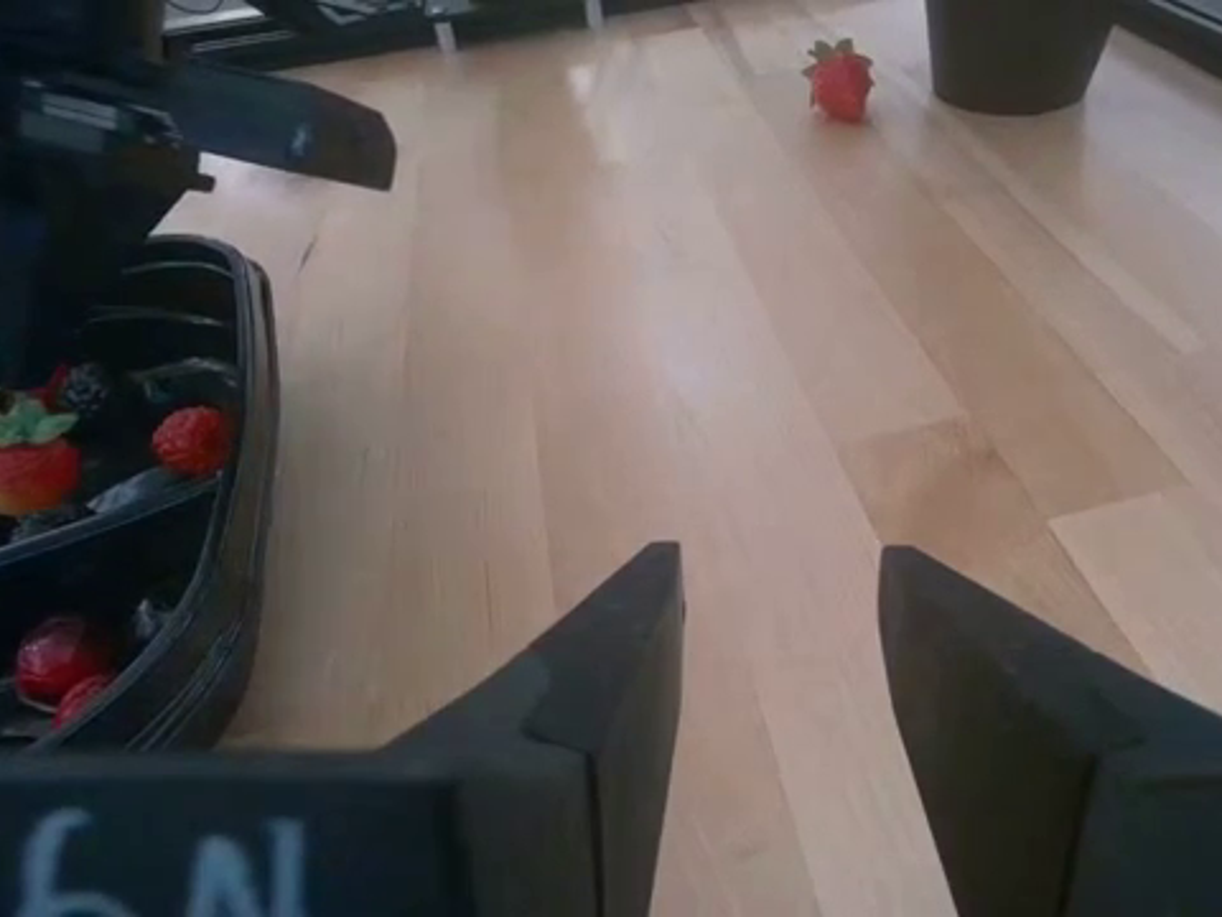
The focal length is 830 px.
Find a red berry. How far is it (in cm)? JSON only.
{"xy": [64, 653], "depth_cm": 19.6}
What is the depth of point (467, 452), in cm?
27.7
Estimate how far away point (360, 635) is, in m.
0.23
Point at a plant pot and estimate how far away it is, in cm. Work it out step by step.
Location: (1014, 49)
Opposite edges: (930, 57), (1098, 57)
Size in the image = 1098 - 930 = 168 px
True size ≈ 8.2 cm
Depth = focal length · true size / size in the image = 830 · 8.2 / 168 = 40.5 cm
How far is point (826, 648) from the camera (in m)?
0.21
